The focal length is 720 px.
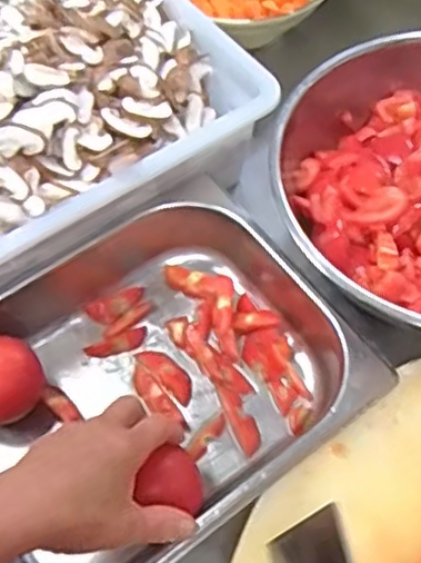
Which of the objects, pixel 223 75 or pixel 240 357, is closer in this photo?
pixel 240 357

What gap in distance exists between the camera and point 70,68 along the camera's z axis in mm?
615

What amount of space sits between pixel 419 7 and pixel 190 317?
0.556 meters

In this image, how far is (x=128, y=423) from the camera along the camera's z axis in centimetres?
50.6

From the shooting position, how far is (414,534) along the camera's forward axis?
49.0 centimetres

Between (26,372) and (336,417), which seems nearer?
(336,417)

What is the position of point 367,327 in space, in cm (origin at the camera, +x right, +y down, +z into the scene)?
(13.9, 4.1, 63.1)

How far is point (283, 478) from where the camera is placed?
1.675 ft

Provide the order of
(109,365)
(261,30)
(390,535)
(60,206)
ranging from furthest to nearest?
(261,30) → (109,365) → (60,206) → (390,535)

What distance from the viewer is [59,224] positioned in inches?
22.58

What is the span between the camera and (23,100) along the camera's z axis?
0.598m

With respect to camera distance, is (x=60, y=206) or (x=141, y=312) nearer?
(x=60, y=206)

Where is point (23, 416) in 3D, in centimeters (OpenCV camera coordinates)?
(-15.1, 10.9, 60.2)

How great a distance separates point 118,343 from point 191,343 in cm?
6.5

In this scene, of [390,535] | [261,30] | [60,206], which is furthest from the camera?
[261,30]

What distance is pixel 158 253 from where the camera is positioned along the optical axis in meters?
0.679

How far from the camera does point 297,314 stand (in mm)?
655

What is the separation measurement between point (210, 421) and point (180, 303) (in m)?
0.117

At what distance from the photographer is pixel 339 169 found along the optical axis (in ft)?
2.088

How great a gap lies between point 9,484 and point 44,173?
26.1 cm

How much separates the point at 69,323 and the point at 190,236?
0.444ft

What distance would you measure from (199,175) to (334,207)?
136 millimetres

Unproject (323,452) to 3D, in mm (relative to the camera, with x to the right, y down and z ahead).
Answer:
(82, 123, 519)
